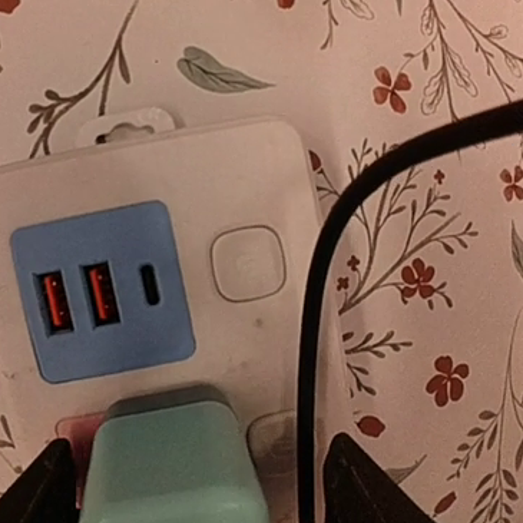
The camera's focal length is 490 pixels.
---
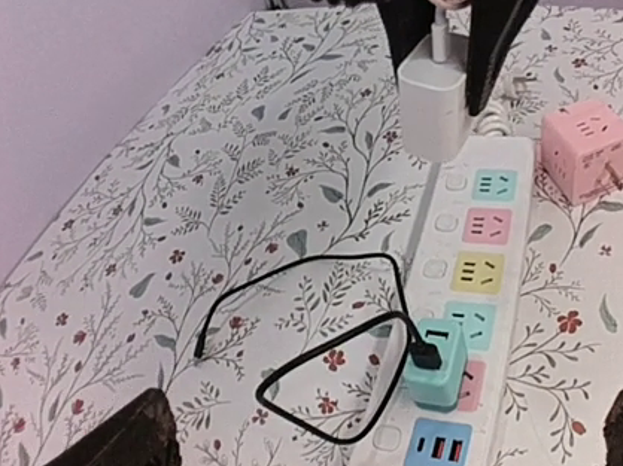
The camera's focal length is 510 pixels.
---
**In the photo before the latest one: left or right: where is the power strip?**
left

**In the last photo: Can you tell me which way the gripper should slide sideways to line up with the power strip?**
right

